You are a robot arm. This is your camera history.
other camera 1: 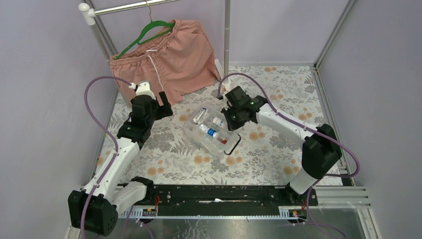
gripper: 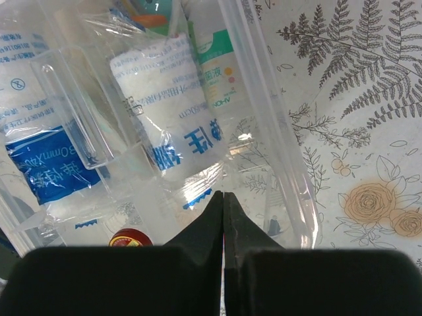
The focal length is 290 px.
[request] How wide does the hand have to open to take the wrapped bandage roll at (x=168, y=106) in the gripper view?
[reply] 26 mm
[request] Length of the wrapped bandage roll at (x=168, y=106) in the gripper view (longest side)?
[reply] 50 mm
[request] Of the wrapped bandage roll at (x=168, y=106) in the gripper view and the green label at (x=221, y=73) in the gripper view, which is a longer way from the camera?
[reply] The green label
